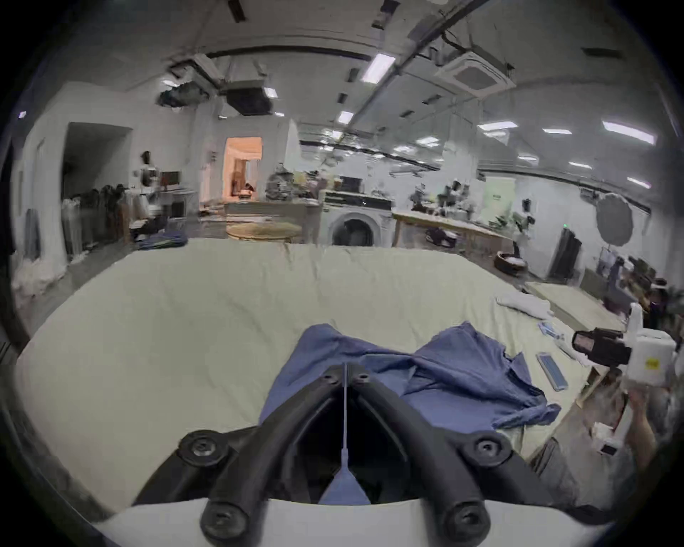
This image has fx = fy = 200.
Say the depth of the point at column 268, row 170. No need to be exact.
555 cm.
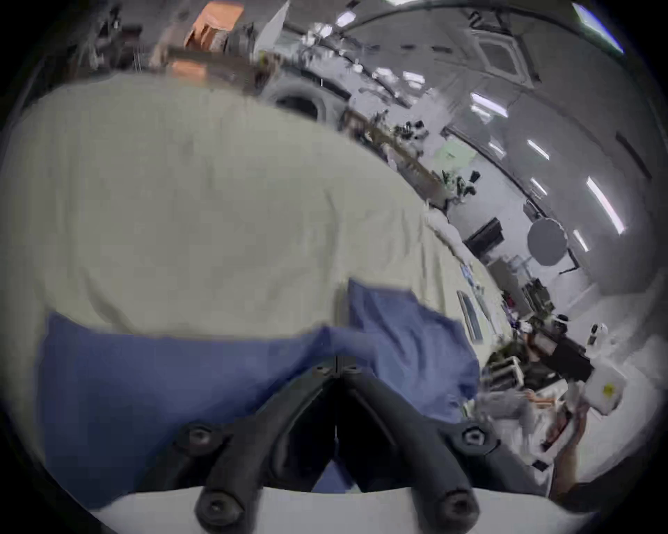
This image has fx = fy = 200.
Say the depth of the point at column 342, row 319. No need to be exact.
20 cm.
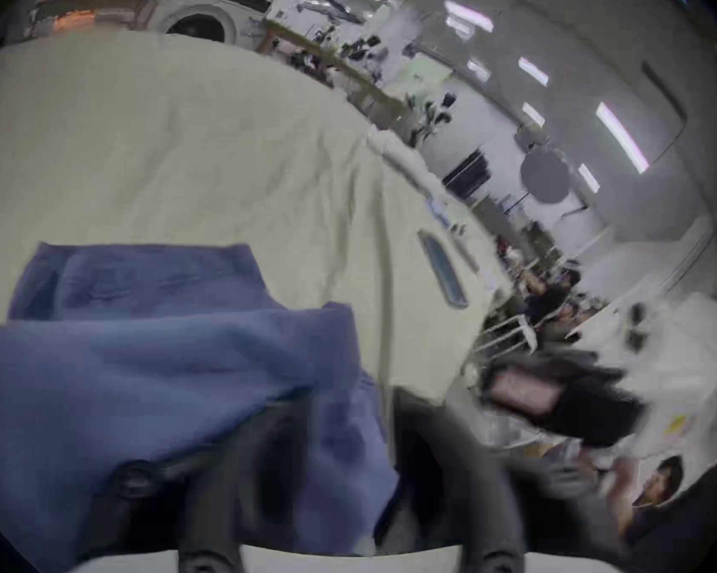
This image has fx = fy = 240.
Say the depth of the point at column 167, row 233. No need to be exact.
12 cm.
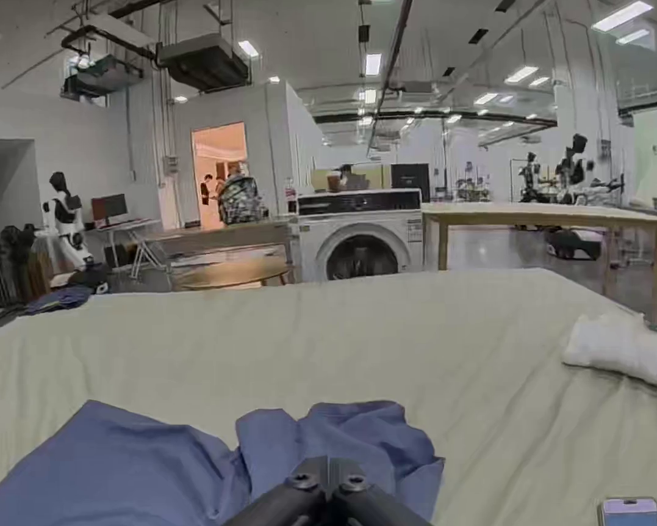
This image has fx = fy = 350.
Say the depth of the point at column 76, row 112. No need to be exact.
468 cm.
